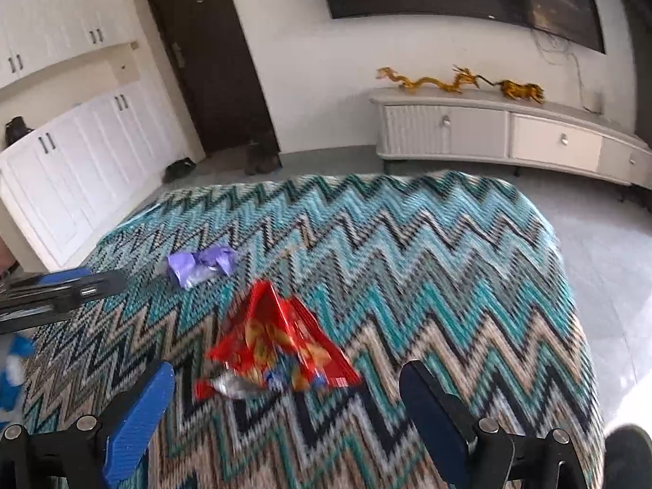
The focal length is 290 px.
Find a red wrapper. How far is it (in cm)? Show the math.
Position in the image: (270, 330)
Opposite edges: (233, 314), (335, 386)
Size in the image = √((335 - 233)² + (386 - 314)²) = 125 px
Physical size ≈ 7.2 cm
Distance = focal length · physical size / size in the image = 290 · 7.2 / 125 = 16.7 cm
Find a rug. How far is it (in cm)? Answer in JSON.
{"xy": [445, 269], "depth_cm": 21.0}
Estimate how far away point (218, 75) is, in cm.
188.7
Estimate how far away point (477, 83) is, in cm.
93.0
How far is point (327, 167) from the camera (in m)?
1.467
